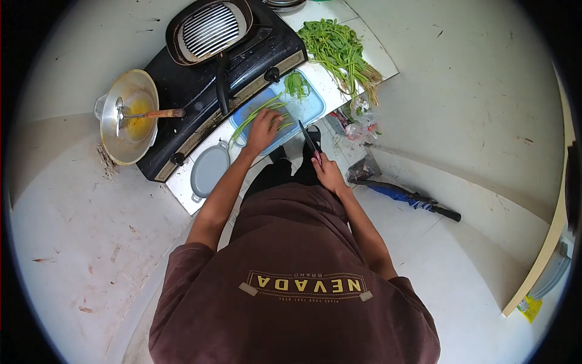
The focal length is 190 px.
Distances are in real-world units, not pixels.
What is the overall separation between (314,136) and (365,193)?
2.000 feet

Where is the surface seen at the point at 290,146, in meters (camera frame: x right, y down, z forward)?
(-0.041, -0.342, 1.469)

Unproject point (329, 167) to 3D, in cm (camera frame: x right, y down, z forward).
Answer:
(10.4, -6.7, 56.6)

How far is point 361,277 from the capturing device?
0.244 m

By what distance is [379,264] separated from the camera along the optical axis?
0.376m

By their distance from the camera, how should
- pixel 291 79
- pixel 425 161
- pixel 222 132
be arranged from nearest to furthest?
pixel 291 79 < pixel 222 132 < pixel 425 161

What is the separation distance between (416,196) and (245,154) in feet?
3.136

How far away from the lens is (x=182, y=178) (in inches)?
25.96

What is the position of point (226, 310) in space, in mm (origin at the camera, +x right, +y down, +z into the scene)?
(-82, 143, 176)

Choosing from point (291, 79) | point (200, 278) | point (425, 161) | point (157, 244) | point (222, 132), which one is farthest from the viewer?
point (425, 161)

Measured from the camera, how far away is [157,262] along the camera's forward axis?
41.2 cm

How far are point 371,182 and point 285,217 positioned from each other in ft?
3.710

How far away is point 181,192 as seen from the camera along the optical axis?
2.220 ft

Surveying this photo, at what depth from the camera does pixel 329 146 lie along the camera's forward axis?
1497mm

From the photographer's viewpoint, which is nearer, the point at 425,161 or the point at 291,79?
the point at 291,79

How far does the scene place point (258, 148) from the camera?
518 mm

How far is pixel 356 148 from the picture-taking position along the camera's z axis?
5.065 feet

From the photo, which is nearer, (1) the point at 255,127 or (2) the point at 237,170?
(2) the point at 237,170

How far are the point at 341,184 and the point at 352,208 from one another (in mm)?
89

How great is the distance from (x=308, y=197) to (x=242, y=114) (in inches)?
14.22

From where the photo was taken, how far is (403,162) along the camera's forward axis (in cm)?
103.3

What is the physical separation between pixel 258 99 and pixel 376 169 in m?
1.352
